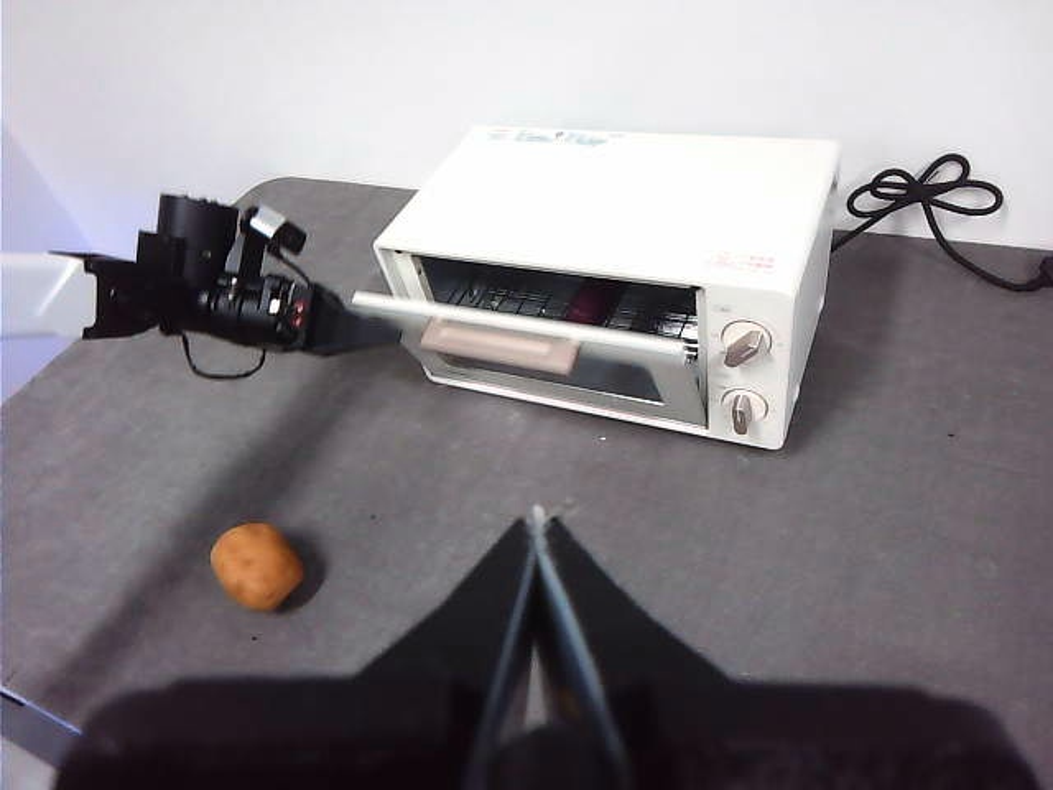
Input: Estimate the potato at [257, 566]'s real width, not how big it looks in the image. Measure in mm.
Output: 79
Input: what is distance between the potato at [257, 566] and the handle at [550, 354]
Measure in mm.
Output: 302
